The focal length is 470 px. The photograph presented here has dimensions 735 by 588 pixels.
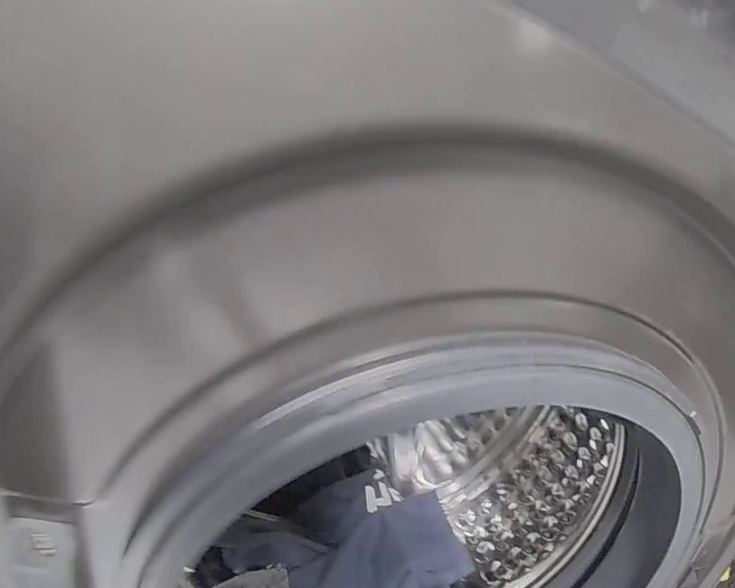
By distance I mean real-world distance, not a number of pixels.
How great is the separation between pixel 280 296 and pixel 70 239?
54 mm

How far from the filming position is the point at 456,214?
12.9 cm

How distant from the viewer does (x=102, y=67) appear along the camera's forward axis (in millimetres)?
94

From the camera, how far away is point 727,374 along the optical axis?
17.9cm

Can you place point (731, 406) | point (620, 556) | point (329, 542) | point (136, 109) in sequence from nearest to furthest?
point (136, 109), point (731, 406), point (620, 556), point (329, 542)

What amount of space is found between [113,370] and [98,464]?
0.035m

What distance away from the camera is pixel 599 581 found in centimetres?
28.0

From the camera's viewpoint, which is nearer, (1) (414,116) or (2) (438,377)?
(1) (414,116)

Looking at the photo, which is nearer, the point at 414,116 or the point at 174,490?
the point at 414,116

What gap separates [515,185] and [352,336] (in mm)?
64

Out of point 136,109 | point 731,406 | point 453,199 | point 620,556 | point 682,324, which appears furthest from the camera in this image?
point 620,556

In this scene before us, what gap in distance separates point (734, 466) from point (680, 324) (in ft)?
0.458

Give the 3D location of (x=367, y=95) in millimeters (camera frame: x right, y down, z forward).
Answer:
(-1, -45, 106)

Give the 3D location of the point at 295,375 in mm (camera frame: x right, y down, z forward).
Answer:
(-21, 23, 138)

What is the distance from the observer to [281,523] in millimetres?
463

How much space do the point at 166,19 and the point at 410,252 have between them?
0.083 meters

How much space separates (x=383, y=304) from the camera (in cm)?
13.6

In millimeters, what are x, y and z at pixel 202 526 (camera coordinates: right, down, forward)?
(-57, 73, 143)

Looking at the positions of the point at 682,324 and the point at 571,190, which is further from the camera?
the point at 682,324

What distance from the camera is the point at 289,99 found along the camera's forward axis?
0.104m

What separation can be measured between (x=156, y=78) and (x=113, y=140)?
1.6cm

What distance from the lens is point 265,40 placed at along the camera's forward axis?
97 millimetres

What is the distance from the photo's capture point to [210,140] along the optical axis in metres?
0.105
